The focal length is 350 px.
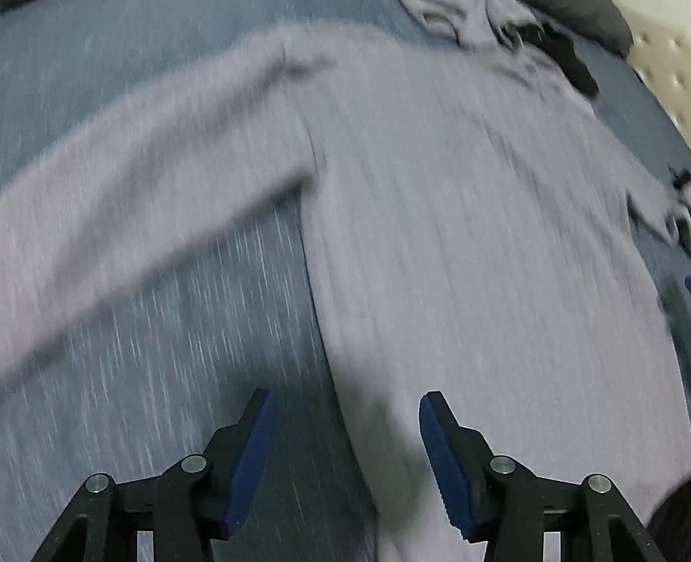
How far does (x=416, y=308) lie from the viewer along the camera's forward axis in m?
0.24

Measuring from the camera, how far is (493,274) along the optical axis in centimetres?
26.3

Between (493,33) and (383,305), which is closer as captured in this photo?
(383,305)

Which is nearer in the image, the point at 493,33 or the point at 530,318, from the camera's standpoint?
the point at 530,318

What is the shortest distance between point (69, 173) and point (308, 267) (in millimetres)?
203

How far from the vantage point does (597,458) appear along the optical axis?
0.720ft

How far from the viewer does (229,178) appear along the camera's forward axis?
0.22 meters

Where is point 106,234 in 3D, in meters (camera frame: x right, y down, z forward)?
(-0.156, -0.033, 0.185)

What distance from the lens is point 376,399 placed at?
20.6 centimetres

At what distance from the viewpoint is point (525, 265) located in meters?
0.28

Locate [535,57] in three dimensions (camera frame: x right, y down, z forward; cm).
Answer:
(31.5, -38.3, 42.3)

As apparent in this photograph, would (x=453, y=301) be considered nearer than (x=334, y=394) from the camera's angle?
No

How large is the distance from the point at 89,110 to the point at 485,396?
422 millimetres

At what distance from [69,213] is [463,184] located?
0.32m

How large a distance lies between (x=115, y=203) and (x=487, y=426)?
0.30 meters

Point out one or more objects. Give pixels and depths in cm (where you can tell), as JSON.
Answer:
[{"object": "blue-grey bed sheet", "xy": [65, 63]}, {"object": "light grey long-sleeved sweatshirt", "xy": [458, 232], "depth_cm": 26.6}]

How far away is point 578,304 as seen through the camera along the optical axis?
11.05 inches

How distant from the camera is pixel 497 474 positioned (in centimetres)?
6.9
